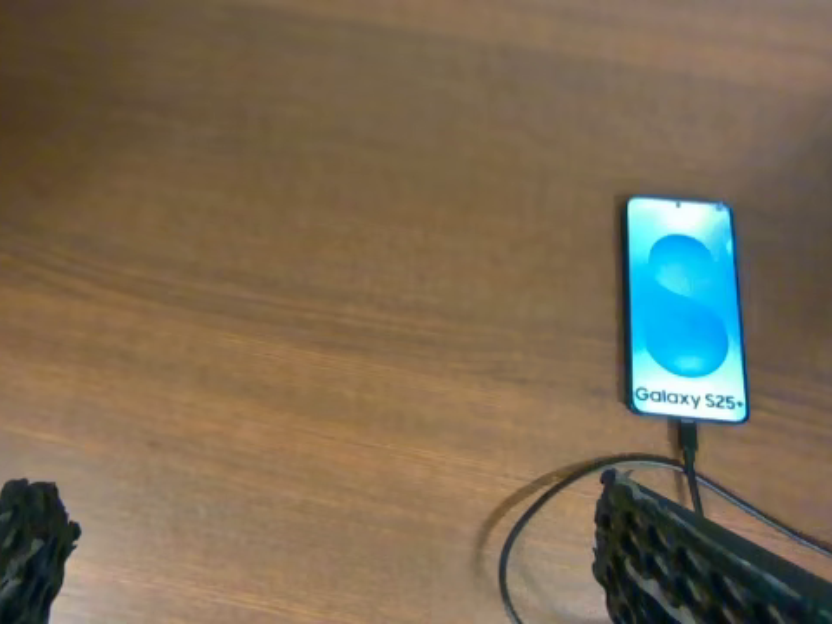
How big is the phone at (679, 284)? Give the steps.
Actual size: about 15.6 cm
Edge pixels: (674, 199), (689, 419)
Apparent size = sqrt((689 - 674)^2 + (419 - 199)^2) = 221 px
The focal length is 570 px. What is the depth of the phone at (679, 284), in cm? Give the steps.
Depth = focal length * actual size / apparent size = 570 * 15.6 / 221 = 40.2 cm
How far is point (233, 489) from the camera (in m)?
0.364
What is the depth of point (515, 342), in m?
0.387
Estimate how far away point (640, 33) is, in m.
0.451
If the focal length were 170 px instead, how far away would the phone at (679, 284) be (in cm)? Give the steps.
Depth = focal length * actual size / apparent size = 170 * 15.6 / 221 = 12.0 cm
